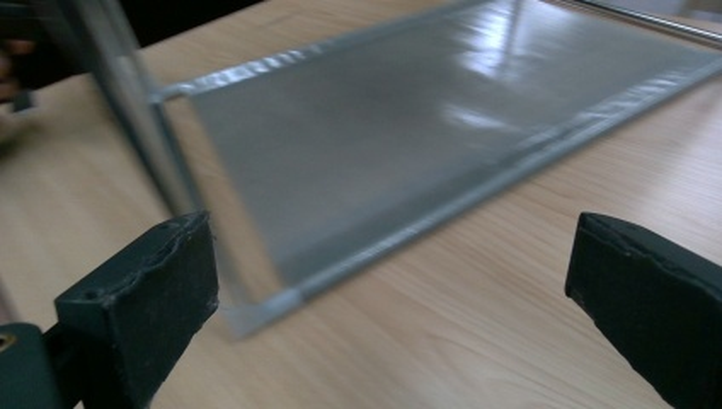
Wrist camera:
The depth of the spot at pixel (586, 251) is 0.084 m.
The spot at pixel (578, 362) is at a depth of 0.160 m.
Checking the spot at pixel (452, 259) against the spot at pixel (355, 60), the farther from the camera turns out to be the spot at pixel (355, 60).
